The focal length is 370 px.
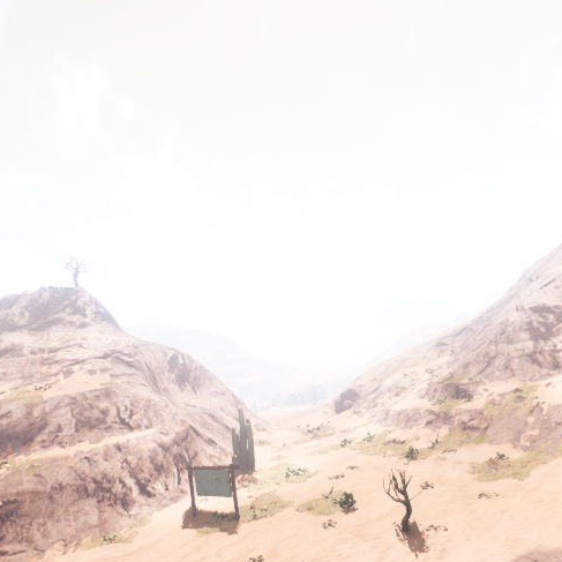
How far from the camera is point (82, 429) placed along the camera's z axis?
2138cm

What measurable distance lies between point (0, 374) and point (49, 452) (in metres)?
13.3

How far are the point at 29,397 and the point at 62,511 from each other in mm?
9994

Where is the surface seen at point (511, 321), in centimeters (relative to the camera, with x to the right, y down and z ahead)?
(1845, 335, 2836)

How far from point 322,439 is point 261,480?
12.9 m

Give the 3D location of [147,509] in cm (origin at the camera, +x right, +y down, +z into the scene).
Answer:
(-651, 1128, 1788)

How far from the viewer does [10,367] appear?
29564 mm

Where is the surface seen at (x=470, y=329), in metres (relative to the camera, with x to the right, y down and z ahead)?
(24.15, 6.37, 45.45)

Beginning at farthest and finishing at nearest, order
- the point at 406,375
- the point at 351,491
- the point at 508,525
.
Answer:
1. the point at 406,375
2. the point at 351,491
3. the point at 508,525

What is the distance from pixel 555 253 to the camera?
39.4m

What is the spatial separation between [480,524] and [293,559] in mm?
5729

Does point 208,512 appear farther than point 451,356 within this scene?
No

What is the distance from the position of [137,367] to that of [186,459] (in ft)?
44.8

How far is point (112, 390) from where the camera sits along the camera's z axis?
24822 millimetres

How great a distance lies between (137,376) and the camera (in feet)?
101

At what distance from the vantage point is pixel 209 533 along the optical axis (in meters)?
14.3

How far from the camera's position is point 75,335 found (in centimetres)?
3881

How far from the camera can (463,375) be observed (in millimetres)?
28410

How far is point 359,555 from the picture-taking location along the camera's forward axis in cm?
1011

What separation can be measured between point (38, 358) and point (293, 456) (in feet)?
72.6

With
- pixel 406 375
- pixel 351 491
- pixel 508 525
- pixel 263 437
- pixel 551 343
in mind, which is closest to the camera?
pixel 508 525

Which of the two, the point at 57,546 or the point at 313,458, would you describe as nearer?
the point at 57,546

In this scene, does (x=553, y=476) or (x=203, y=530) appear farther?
(x=203, y=530)
